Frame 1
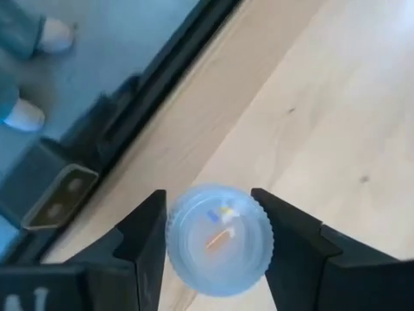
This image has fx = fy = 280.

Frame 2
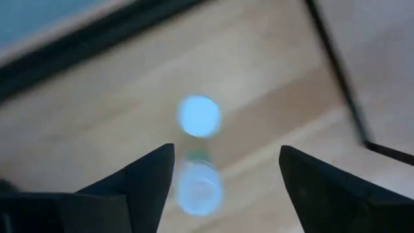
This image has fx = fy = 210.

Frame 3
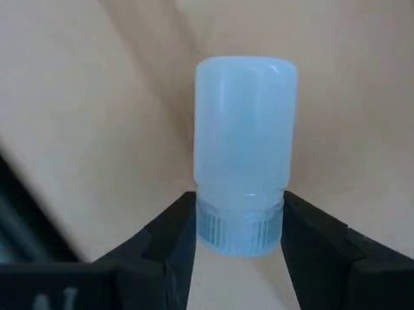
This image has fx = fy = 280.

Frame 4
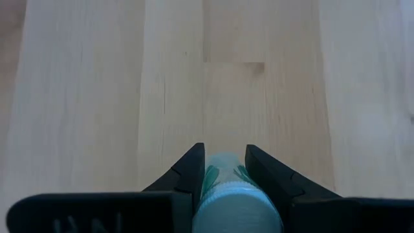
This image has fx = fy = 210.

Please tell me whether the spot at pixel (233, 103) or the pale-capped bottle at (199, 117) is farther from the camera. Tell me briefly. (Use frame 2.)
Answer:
It's the spot at pixel (233, 103).
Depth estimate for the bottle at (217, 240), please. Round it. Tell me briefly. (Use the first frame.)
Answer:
3 in or so.
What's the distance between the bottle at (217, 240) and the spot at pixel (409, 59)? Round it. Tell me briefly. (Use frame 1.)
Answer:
9 in
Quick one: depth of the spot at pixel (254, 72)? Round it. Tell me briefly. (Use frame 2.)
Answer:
Roughly 8 in.
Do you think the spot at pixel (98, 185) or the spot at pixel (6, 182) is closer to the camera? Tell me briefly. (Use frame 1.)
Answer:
the spot at pixel (6, 182)
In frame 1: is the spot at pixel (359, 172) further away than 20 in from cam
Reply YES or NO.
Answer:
NO
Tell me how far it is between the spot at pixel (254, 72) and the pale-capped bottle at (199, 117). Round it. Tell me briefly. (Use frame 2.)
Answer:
They're about 4 in apart.
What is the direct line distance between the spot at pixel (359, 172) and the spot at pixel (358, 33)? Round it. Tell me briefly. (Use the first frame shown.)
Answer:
Approximately 4 in.
